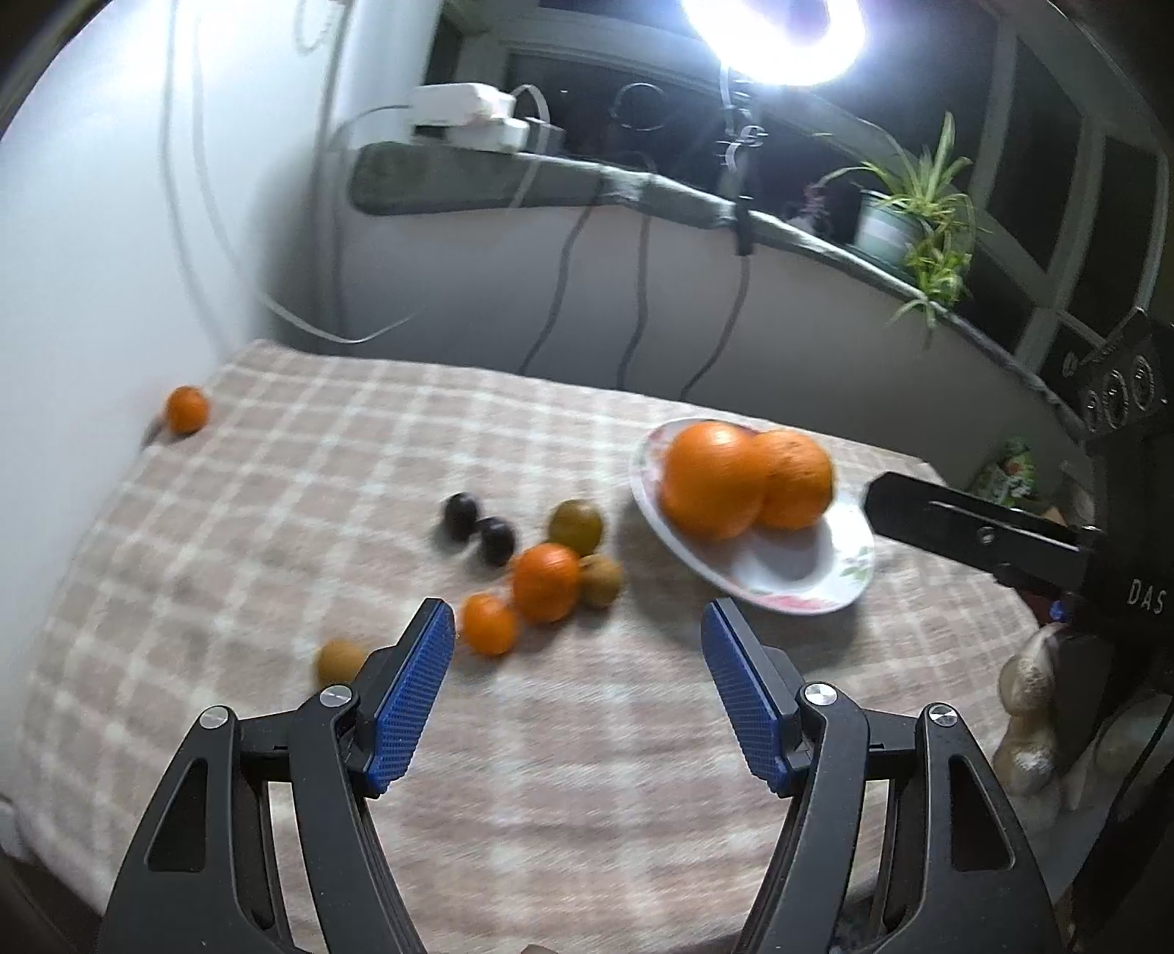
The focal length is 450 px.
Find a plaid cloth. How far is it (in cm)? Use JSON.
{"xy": [577, 803], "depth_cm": 15.0}
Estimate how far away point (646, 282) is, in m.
0.464
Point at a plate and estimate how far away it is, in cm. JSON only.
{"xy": [817, 571], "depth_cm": 26.6}
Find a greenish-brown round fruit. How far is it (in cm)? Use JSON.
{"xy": [577, 525], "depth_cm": 24.2}
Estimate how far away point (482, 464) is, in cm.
29.6
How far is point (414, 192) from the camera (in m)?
0.391
